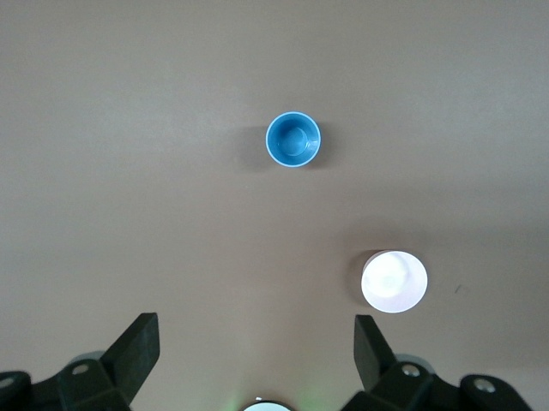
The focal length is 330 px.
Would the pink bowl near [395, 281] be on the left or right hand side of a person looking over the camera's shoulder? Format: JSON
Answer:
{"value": "right"}
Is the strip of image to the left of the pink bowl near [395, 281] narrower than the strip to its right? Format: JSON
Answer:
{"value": "no"}
